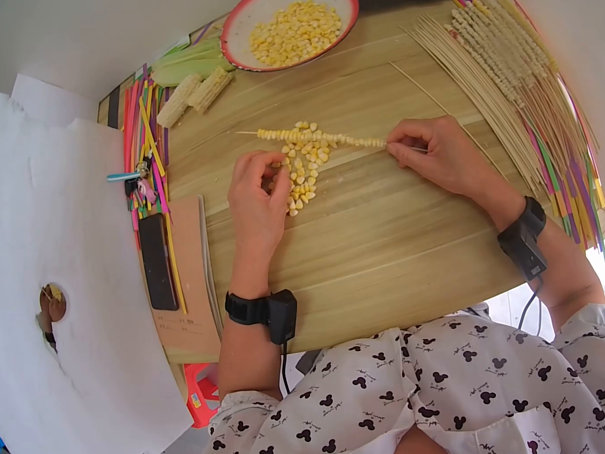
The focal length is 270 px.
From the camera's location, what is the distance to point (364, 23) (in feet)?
1.075

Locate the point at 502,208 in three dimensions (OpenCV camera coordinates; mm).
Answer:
(217, -20, 238)

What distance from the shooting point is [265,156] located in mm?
330

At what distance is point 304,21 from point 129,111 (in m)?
0.375

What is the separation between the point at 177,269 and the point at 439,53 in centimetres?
51.8

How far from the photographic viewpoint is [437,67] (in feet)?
0.991

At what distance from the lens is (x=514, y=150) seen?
10.75 inches

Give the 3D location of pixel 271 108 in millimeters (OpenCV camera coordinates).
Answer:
(-48, -172, 371)

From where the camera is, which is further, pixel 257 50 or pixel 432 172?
pixel 257 50

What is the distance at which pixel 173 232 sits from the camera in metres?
0.406

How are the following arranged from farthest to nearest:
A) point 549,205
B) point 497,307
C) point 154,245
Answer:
1. point 497,307
2. point 154,245
3. point 549,205

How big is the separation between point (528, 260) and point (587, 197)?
189 millimetres

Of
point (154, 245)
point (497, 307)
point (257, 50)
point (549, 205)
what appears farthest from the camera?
point (497, 307)

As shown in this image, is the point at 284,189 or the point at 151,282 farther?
the point at 151,282

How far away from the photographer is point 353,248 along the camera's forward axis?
1.110ft

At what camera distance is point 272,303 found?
0.317 metres

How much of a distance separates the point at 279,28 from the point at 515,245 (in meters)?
0.436

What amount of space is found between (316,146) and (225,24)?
0.259 meters

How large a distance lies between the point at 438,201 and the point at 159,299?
0.456 meters

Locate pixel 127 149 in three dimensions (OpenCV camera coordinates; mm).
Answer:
(-334, -142, 424)

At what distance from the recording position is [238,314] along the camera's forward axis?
323 mm

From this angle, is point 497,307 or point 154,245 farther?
point 497,307

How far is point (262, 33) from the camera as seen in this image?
0.359m
